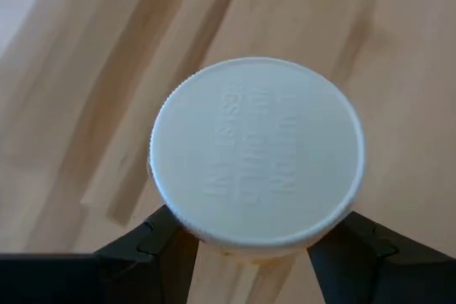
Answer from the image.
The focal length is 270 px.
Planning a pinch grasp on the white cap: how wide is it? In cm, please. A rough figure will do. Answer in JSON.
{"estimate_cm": 5}
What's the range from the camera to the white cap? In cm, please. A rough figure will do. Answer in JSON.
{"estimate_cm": 6}
